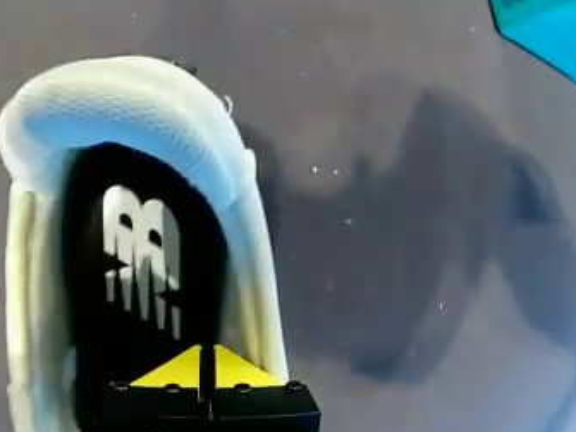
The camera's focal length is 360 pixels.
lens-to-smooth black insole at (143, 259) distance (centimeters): 12.3
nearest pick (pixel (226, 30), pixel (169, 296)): pixel (169, 296)
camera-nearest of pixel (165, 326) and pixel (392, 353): pixel (165, 326)
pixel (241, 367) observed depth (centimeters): 9.3
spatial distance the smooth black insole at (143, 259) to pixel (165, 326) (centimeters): 2.8
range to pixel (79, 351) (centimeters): 11.3
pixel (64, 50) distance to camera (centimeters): 13.9
